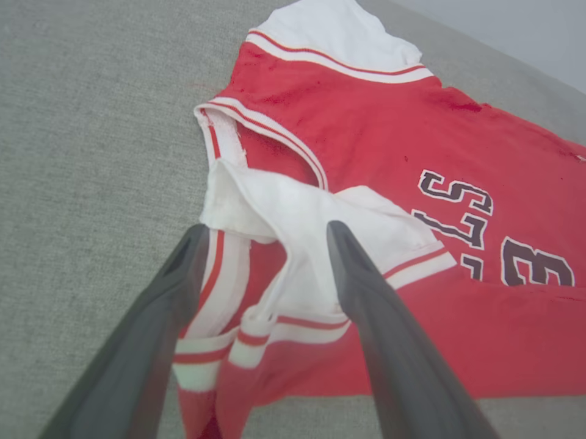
pixel x=526, y=71 vs pixel x=7, y=163 closest: pixel x=7, y=163
distance from pixel x=245, y=146 to pixel x=566, y=239 (centimeters): 28.9
camera range to pixel x=187, y=95 (centimeters): 19.3
direct distance pixel x=526, y=71–pixel x=172, y=319 (centimeters): 53.4
pixel x=245, y=146 z-depth (centimeters): 18.8
depth reading for pixel x=566, y=239 (centimeters): 26.2
